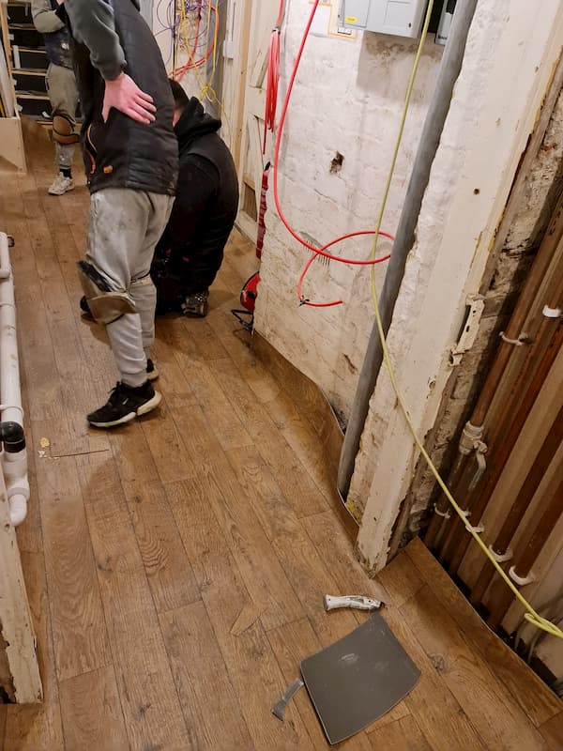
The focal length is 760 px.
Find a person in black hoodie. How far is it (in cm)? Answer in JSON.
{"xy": [194, 212], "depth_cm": 337.0}
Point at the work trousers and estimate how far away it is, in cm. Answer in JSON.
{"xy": [128, 267], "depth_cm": 267.0}
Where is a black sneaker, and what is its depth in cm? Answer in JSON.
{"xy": [125, 405], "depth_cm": 285.3}
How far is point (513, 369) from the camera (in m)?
2.081
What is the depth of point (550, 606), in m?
2.076
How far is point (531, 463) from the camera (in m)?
2.061
